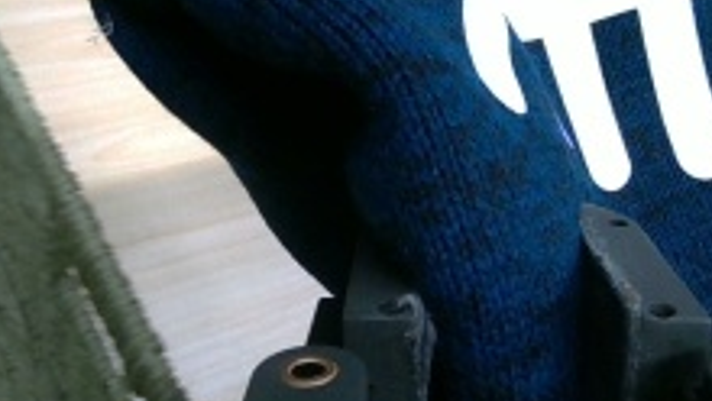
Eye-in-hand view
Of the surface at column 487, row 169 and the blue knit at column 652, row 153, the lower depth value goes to the surface at column 487, row 169.
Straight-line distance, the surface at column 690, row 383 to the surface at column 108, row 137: 33.1 centimeters.
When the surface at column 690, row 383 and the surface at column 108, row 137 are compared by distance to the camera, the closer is the surface at column 690, row 383.
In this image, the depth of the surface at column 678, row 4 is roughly 12.2 centimeters.
